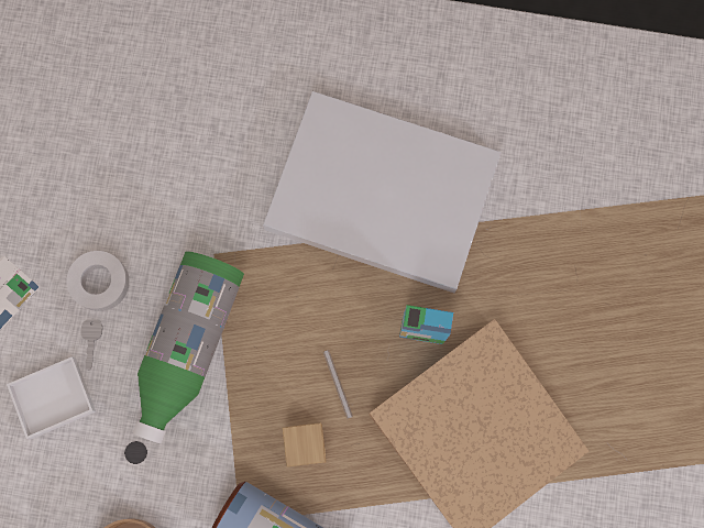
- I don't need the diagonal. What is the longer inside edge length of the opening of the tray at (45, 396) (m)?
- 0.07 meters
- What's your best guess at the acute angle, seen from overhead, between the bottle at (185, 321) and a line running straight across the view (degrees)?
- 71°
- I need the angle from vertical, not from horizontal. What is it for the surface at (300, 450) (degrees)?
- 90°
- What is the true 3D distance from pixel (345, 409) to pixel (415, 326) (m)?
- 0.13 meters
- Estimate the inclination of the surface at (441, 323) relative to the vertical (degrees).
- 90°
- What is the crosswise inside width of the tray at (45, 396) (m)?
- 0.06 meters
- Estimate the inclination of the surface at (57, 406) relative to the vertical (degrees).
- 90°
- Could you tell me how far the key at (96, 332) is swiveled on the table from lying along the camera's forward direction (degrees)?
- 2°
